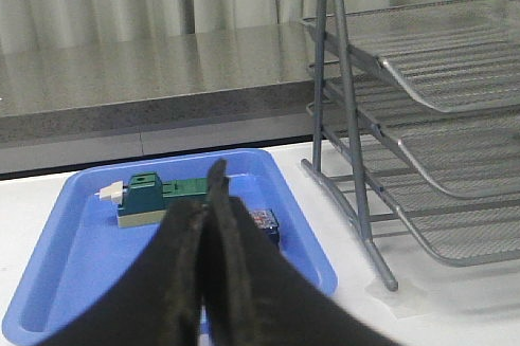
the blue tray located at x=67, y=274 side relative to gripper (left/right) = Left.
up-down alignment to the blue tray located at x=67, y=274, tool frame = Down by 9.3 inches.
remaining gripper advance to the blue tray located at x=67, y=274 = 12.1 inches.
